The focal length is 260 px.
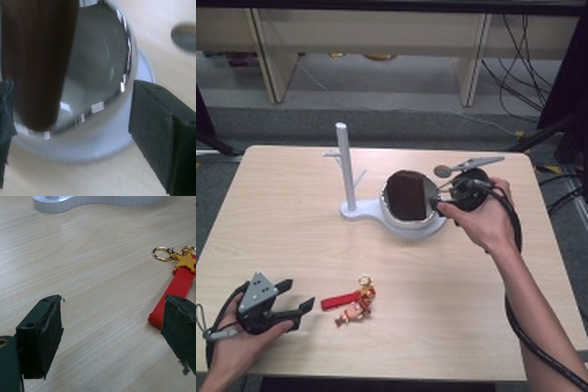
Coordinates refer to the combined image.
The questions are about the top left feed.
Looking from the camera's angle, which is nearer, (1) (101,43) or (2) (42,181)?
(1) (101,43)

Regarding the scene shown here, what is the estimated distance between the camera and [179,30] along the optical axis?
1.117 ft

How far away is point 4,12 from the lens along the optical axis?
0.561ft

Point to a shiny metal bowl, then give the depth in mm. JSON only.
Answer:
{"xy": [106, 58], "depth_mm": 199}

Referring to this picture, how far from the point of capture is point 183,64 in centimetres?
31.5

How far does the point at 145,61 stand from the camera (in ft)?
0.972

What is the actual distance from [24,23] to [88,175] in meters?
0.151

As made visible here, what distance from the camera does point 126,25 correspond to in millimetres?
181

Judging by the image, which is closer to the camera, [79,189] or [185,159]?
[185,159]

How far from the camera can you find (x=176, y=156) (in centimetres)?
7.8

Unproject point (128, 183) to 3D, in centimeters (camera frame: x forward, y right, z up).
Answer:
(24.3, 2.6, -7.6)

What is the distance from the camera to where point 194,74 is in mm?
310

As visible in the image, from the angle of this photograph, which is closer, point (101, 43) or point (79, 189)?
point (101, 43)

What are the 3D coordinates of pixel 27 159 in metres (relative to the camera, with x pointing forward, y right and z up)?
(0.237, -0.065, -0.058)

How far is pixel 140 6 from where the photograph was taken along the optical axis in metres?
0.349

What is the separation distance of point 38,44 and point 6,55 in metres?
0.048

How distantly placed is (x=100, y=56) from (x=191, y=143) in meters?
0.137
